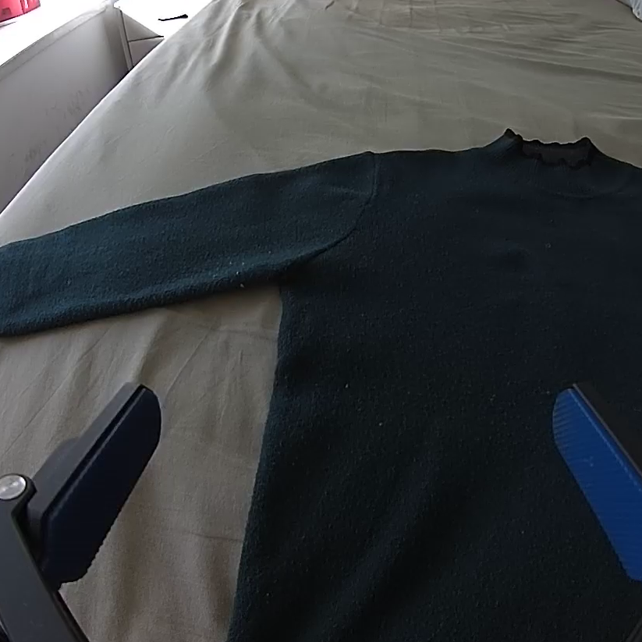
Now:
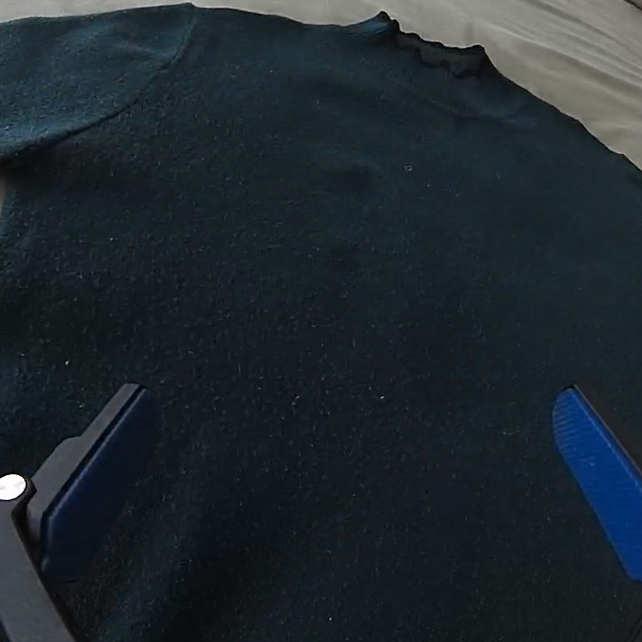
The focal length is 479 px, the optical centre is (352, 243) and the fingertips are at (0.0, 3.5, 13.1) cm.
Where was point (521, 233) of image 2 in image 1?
[636, 276]
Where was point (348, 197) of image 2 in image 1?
[509, 272]
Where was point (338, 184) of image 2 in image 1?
[501, 264]
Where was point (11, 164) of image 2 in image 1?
[282, 276]
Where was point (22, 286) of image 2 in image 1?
[311, 345]
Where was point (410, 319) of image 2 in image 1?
[562, 343]
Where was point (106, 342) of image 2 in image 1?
[370, 373]
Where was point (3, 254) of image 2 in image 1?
[294, 328]
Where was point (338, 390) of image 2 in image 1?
[519, 390]
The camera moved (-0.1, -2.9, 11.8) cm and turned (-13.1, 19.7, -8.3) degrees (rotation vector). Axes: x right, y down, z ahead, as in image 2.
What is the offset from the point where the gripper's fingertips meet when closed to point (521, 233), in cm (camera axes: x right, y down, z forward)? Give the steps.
Match in image 1: (636, 276)
Lens distortion: too large to triangulate
Depth by eye ≈ 28.3 cm
Right of the camera ≈ 10.4 cm
Down from the camera ≈ -0.6 cm
From the fingertips = (right, down, depth) - fingertips = (10.4, -0.6, 28.3) - (0.0, 3.5, 13.1) = (10.4, -4.1, 15.2) cm
If I closed now, would that point be between the fingertips? no
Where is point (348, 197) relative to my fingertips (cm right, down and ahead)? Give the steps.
Match in image 1: (509, 272)
Lens distortion: too large to triangulate
Depth by eye ≈ 24.7 cm
Right of the camera = (x - centre x) * depth / focal length = (348 - 352) * 24.7 / 479 = -0.2 cm
Down from the camera = (y - centre y) * depth / focal length = (197 - 243) * 24.7 / 479 = -2.4 cm
From the fingertips = (right, down, depth) - fingertips = (-0.2, -2.4, 24.7) - (0.0, 3.5, 13.1) = (-0.2, -5.9, 11.6) cm
If I closed now, would that point be between the fingertips? no
